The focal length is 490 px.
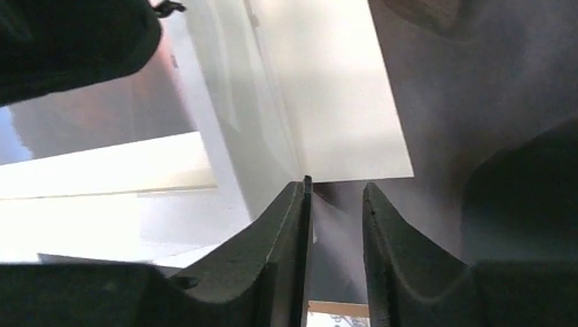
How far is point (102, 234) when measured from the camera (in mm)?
264

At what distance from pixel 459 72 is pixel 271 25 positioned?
0.065 m

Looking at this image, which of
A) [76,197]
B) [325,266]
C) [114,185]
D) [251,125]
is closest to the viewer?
[251,125]

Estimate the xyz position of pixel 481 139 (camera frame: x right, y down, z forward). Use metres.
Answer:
(0.053, -0.007, 0.130)

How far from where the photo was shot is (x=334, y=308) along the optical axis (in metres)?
0.194

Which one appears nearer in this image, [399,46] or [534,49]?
[534,49]

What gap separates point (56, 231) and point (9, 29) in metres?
0.246

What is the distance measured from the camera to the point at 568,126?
115mm

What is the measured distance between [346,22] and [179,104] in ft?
0.294

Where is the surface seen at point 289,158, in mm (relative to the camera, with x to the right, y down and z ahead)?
(1, -2, 168)

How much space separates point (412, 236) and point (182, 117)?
13.4 centimetres

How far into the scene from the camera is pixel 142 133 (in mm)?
229

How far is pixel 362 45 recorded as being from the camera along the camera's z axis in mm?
142

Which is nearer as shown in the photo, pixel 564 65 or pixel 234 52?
pixel 564 65

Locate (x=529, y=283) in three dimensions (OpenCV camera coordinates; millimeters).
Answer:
(16, 8, 32)

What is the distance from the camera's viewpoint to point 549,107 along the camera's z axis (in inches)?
4.56

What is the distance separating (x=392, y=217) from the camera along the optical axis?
0.109 meters

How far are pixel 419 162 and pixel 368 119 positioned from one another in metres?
0.020

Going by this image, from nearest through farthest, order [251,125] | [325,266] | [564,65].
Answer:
[564,65] → [251,125] → [325,266]

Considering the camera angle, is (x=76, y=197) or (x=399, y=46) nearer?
(x=399, y=46)

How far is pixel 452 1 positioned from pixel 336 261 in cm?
10.1

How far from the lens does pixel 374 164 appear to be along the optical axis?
0.156 m

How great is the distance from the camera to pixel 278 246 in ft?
0.308
